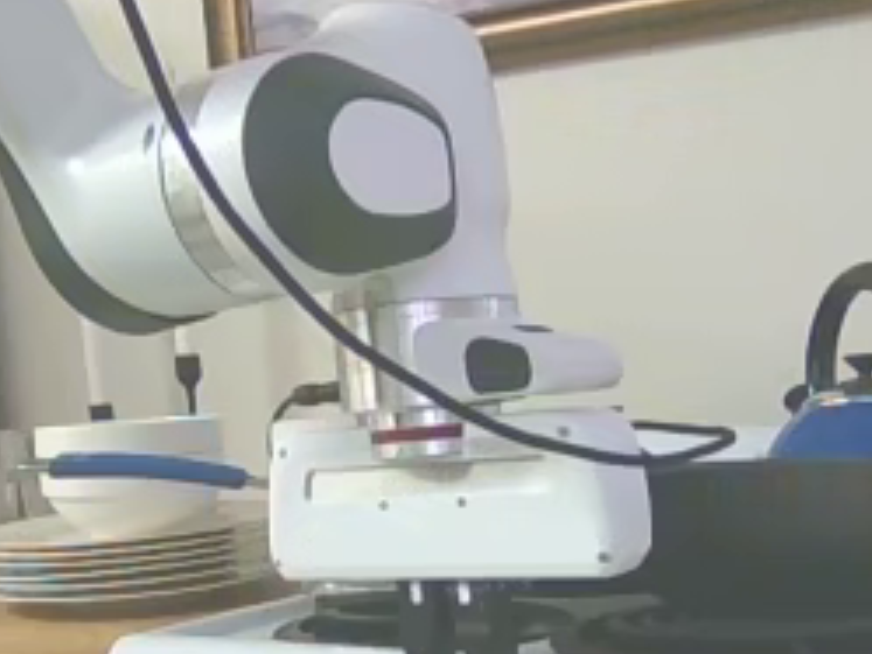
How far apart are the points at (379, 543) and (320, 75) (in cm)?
21.9
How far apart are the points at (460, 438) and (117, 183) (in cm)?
17.7
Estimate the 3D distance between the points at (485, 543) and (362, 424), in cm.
8.7
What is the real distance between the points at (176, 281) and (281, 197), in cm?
7.4
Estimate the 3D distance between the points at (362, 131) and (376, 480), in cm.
17.7
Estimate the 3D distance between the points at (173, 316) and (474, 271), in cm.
13.1
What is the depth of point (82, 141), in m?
0.570
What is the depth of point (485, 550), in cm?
61.8
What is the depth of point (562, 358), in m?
0.579
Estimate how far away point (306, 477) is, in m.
0.673
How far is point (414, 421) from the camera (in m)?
0.617
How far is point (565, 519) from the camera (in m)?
0.593
